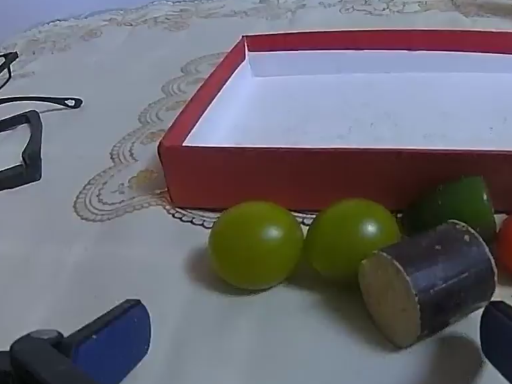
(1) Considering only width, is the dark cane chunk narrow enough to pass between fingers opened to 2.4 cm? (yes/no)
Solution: no
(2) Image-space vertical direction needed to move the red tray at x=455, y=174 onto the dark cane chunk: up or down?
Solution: down
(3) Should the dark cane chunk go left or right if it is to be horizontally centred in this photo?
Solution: left
